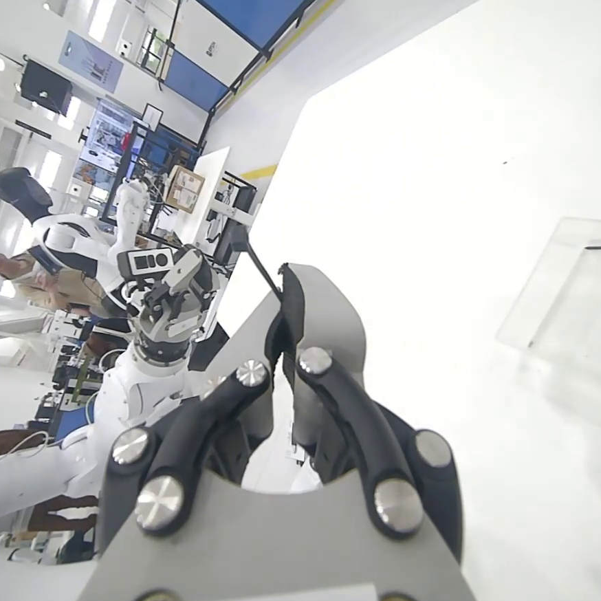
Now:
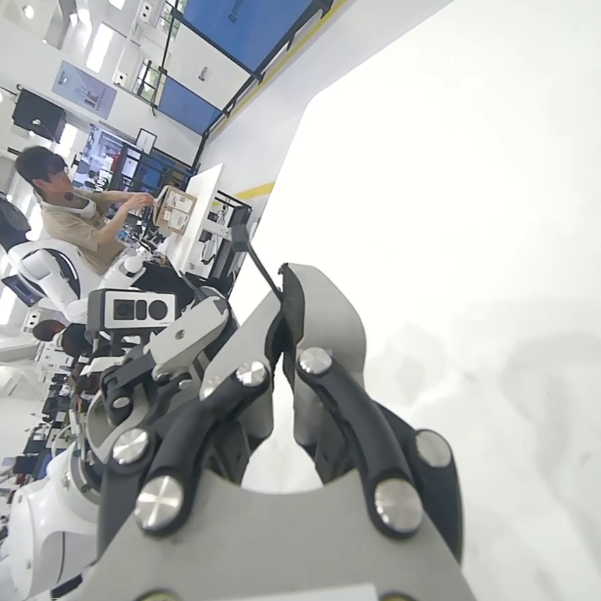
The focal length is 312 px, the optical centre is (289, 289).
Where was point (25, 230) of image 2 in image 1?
[47, 205]
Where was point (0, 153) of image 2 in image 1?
[4, 123]
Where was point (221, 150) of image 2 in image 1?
[228, 129]
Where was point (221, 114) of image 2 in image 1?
[228, 91]
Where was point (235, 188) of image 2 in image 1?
[241, 168]
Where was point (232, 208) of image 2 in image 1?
[238, 188]
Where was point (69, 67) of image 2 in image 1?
[75, 38]
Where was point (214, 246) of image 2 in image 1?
[219, 225]
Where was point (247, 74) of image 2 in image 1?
[255, 51]
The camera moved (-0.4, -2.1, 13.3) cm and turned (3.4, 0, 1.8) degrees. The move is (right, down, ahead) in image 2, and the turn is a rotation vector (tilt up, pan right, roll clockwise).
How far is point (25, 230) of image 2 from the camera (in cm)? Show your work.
Match in image 1: (47, 205)
Lens distortion: too large to triangulate
Estimated depth ≈ 145.2 cm
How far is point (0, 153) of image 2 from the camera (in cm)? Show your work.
Match in image 1: (4, 123)
Lens distortion: too large to triangulate
Estimated depth ≈ 411.2 cm
